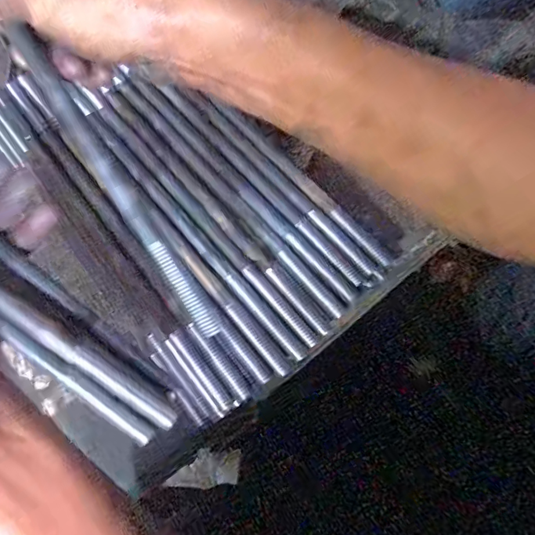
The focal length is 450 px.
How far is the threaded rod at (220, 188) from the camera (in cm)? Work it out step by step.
Edges: (113, 85), (342, 315)
Physical size ≈ 23.9 cm
Size in pixels = √((342 - 113)² + (315 - 85)²) = 325 px
Distance from the camera = focal length · physical size / size in pixels = 450 · 23.9 / 325 = 33.1 cm
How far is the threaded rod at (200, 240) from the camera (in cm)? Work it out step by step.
Edges: (85, 89), (311, 348)
Physical size ≈ 25.0 cm
Size in pixels = √((311 - 85)² + (348 - 89)²) = 344 px
Distance from the camera = focal length · physical size / size in pixels = 450 · 25.0 / 344 = 32.7 cm
